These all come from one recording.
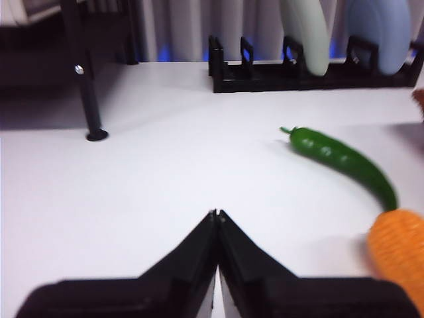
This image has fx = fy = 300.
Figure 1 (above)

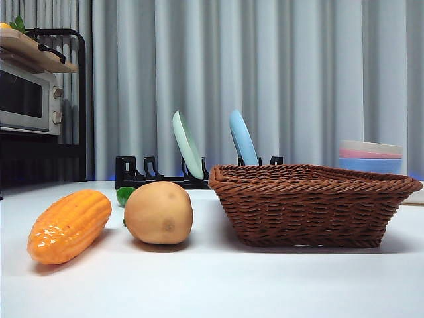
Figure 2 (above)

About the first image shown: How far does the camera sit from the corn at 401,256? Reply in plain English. About 7.8 in from the camera.
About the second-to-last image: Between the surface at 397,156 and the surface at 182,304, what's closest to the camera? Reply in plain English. The surface at 182,304, I think.
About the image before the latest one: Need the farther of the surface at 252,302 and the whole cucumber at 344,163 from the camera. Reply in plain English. The whole cucumber at 344,163 lies farther out.
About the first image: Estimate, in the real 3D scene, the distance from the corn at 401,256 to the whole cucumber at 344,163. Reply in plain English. Just about 5.8 in.
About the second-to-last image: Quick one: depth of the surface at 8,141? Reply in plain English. Approximately 15.6 in.
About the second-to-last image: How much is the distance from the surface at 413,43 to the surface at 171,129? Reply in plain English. ~19.6 in
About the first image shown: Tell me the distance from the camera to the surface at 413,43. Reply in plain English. Roughly 22.7 in.
